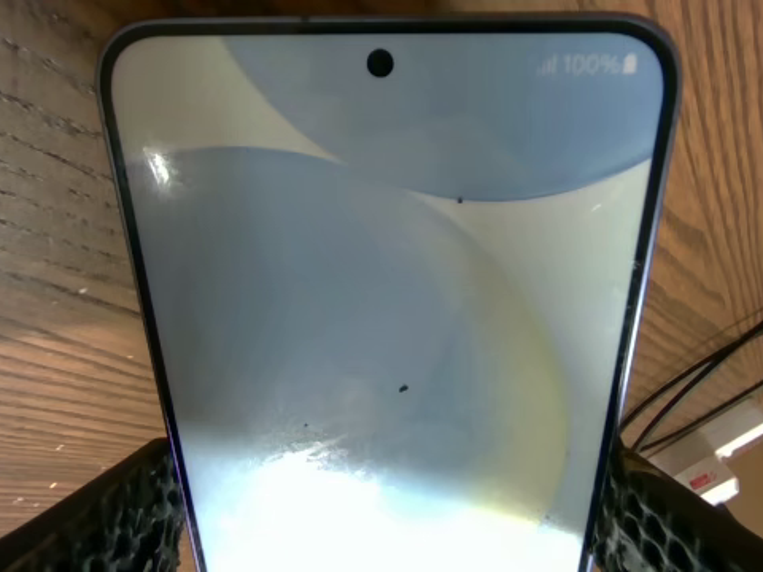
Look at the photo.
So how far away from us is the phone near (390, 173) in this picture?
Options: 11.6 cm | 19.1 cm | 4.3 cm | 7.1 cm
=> 7.1 cm
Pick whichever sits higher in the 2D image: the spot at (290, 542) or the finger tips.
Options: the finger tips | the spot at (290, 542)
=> the finger tips
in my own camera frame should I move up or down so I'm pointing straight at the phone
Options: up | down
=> up
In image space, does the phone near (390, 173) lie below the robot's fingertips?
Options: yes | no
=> no
